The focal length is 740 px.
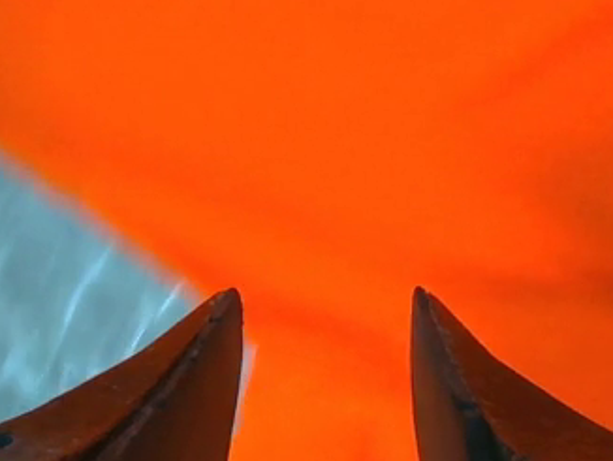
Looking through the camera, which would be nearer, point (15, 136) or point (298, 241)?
point (298, 241)

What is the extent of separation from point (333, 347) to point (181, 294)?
5.9 cm

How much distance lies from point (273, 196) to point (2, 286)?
0.436ft

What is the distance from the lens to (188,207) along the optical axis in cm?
24.8

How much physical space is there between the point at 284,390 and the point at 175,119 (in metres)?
0.097

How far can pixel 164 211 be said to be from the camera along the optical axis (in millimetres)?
253

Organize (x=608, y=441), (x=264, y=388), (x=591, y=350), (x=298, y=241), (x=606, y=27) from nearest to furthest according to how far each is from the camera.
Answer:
(x=608, y=441)
(x=606, y=27)
(x=591, y=350)
(x=298, y=241)
(x=264, y=388)

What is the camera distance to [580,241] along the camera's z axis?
195 millimetres

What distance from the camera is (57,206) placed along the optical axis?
0.897 feet

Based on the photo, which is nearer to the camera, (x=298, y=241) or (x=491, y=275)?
(x=491, y=275)

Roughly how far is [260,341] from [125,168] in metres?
0.074

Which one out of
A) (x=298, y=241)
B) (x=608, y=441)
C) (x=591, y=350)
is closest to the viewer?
(x=608, y=441)

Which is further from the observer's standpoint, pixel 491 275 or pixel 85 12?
pixel 85 12

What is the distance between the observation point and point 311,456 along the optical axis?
0.843 feet

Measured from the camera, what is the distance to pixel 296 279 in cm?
23.8

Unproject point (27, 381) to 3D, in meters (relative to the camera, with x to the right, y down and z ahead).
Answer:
(-0.114, 0.062, 0.311)

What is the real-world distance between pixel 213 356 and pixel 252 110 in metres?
0.118

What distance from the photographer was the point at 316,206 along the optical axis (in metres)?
0.226

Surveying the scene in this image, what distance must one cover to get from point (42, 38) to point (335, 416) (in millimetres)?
160

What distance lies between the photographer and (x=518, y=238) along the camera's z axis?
0.202 metres

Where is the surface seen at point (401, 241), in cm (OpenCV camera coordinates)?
(2.8, 0.3, 21.8)

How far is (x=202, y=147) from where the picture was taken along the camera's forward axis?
0.238m

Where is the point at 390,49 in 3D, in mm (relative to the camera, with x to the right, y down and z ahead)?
(23, -50, 201)
